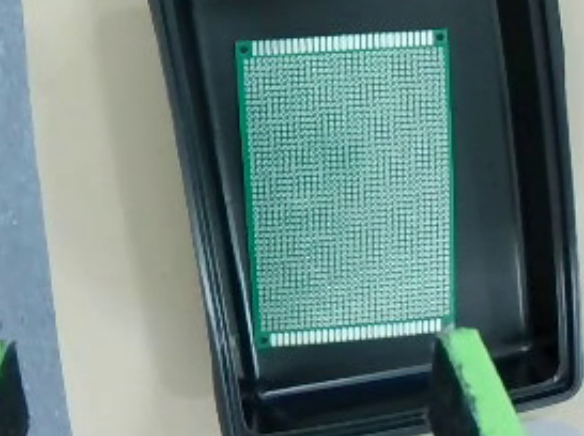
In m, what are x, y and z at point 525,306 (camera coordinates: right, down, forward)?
(0.095, 0.038, 0.306)

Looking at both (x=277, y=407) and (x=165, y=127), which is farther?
(x=277, y=407)

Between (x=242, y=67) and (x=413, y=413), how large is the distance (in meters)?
0.15

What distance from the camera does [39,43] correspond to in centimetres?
27.2

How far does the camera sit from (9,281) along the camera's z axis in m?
1.20

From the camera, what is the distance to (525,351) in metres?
0.31

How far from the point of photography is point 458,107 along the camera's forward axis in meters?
0.29

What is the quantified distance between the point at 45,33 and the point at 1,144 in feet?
3.12

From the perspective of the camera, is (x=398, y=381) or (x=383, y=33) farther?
(x=398, y=381)

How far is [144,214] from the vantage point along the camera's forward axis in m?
0.29

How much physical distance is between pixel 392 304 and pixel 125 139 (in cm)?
12.2

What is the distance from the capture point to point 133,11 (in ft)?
0.89

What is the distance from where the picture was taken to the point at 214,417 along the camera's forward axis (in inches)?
12.36

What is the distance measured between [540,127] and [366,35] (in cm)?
7.2

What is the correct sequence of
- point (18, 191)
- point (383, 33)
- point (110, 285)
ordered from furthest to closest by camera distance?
point (18, 191) > point (110, 285) > point (383, 33)

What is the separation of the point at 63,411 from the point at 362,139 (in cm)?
112.8

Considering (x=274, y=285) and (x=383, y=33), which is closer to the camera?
(x=383, y=33)

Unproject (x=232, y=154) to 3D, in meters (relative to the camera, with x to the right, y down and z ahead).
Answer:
(-0.022, -0.023, 0.284)

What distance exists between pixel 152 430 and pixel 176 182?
0.11 meters

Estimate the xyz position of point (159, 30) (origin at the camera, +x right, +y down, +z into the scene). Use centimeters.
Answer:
(-4.3, -6.1, 24.5)

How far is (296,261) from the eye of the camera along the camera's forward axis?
29.6 cm

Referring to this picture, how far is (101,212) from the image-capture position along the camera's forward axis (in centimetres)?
29.0

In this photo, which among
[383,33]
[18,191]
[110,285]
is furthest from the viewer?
[18,191]
